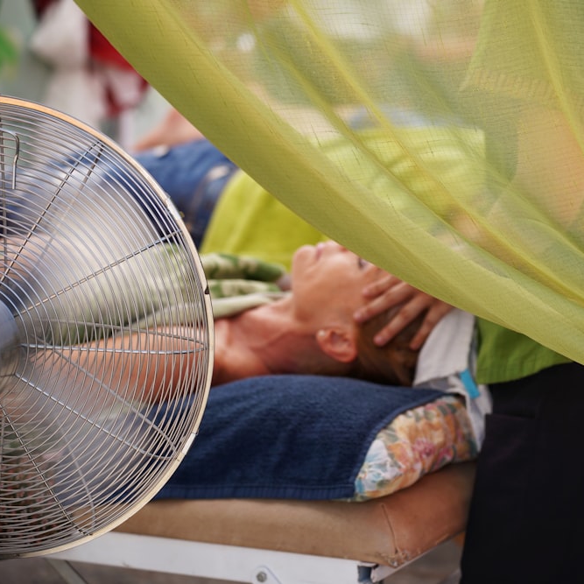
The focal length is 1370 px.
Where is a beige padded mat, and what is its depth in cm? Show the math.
Location: (322, 521)
Endpoints: (117, 529), (464, 516)
Apparent span = sqrt((464 - 117)**2 + (529 - 516)**2) = 347 px
True span ~ 54.0 cm
Distance = focal length * true span / apparent span = 1370 * 54.0 / 347 = 213.2 cm
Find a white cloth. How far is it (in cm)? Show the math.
Location: (454, 366)
Endpoints: (440, 320), (481, 445)
Apparent span = sqrt((481 - 440)**2 + (445 - 320)**2) = 132 px
True span ~ 23.1 cm
Distance = focal length * true span / apparent span = 1370 * 23.1 / 132 = 239.8 cm
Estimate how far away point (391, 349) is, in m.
2.563
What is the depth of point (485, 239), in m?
1.825
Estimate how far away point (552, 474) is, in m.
2.208
